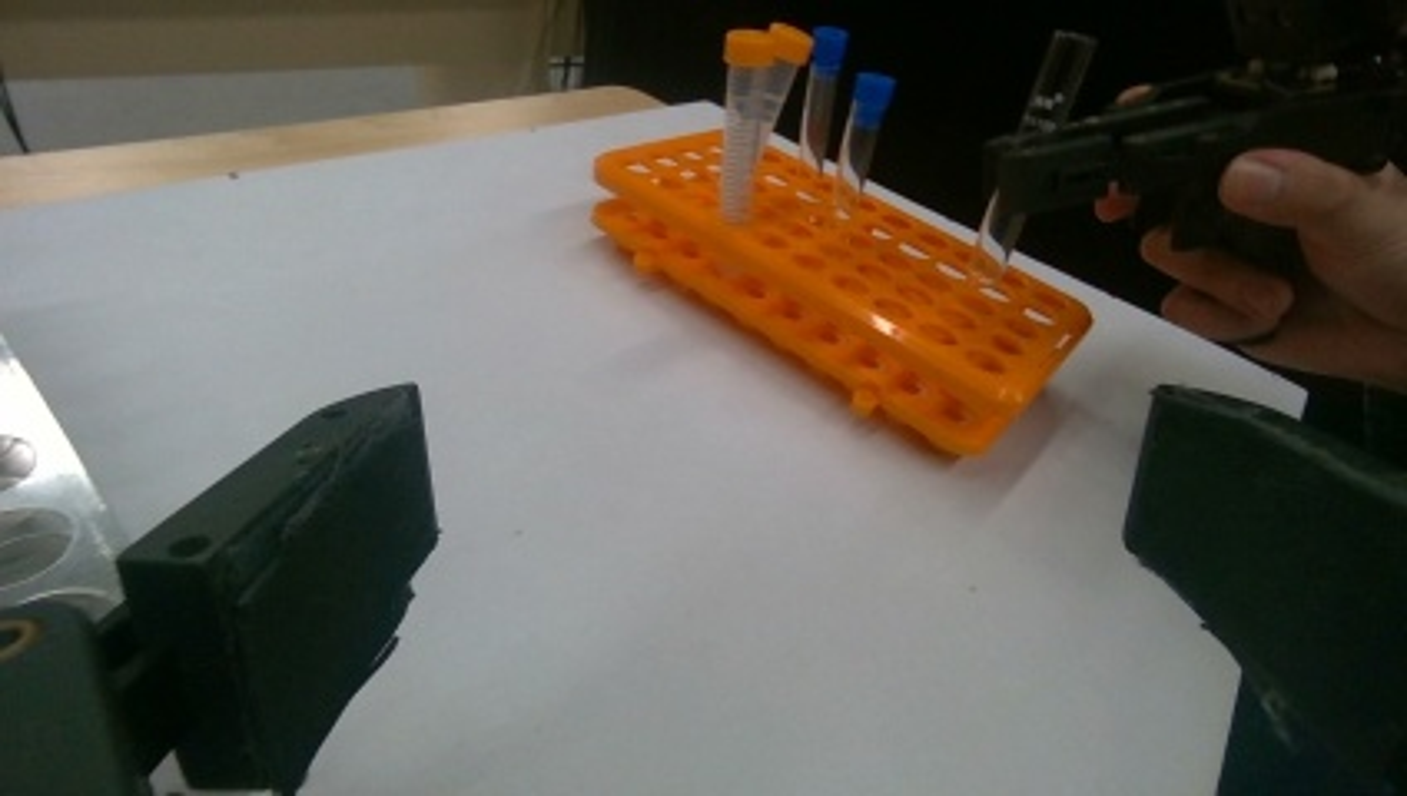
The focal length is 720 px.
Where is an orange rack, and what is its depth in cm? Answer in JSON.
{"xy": [940, 343], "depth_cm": 31.2}
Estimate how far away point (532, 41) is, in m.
1.785
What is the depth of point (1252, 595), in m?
0.075
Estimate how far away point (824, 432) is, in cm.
31.8
